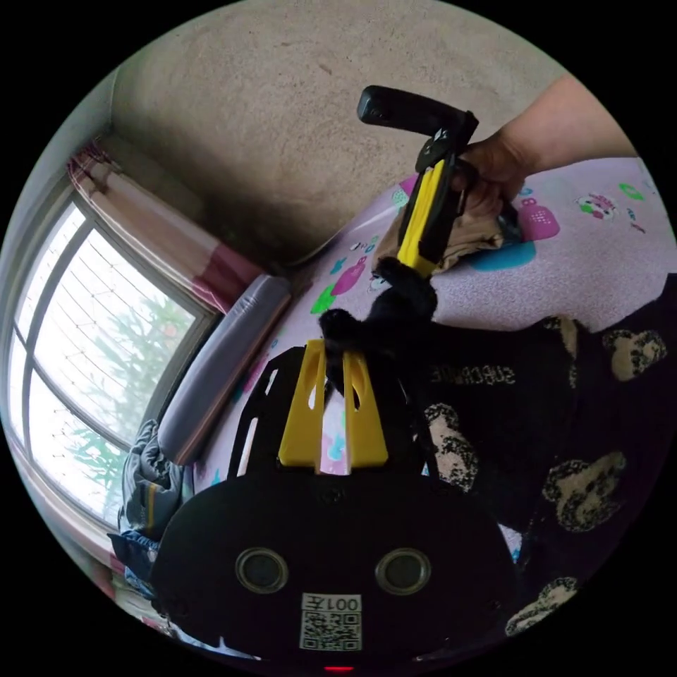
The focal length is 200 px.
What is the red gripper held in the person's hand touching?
The gripper is yellow and black, not red; it's touching black cloth.
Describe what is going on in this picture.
A fisheye view shows a black and yellow gripper in a bedroom, with a bed covered in a light, colorfully printed sheet. A person's hand holds another black and yellow gripper, and dark cloth lies between the two. There is a bright window with curtains on the left and a plain, rough wall behind the bed.
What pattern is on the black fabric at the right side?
It has light tan animal-like shapes that look like teddy bears or dogs.
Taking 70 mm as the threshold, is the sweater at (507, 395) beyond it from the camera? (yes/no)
yes
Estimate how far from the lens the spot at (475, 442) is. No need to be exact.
approx. 134 mm
